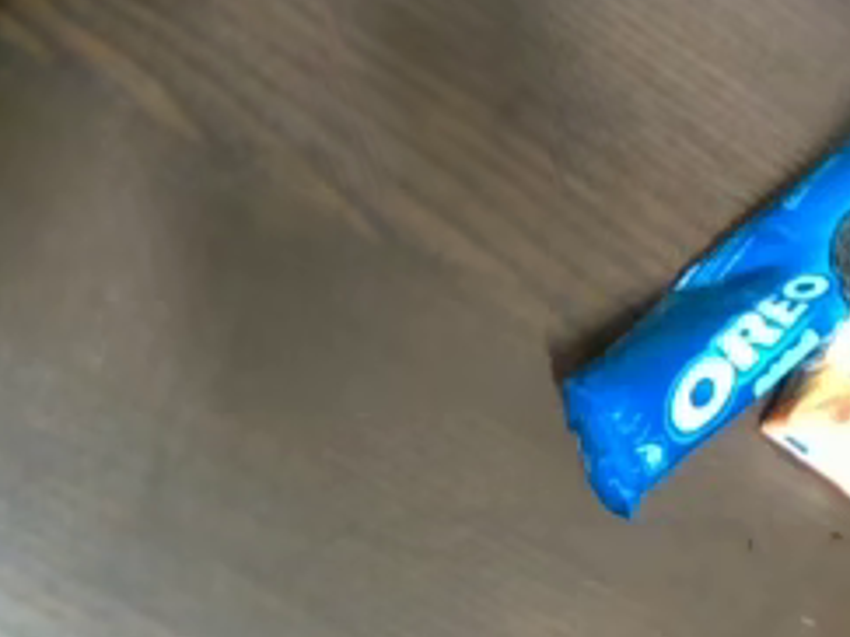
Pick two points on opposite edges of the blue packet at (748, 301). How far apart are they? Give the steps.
Real span: about 5.4 cm
Endpoints: (708, 256), (800, 361)
Span in the image = sqrt((800 - 708)^2 + (361 - 256)^2) = 140 px
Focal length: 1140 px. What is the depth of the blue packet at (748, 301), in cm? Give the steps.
Distance from the camera = focal length * real span / span in the image = 1140 * 5.4 / 140 = 44.0 cm
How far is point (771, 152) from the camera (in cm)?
46.3
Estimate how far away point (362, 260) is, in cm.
41.7
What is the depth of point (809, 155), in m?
0.47
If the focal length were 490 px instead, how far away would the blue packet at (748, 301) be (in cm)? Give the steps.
Distance from the camera = focal length * real span / span in the image = 490 * 5.4 / 140 = 18.9 cm
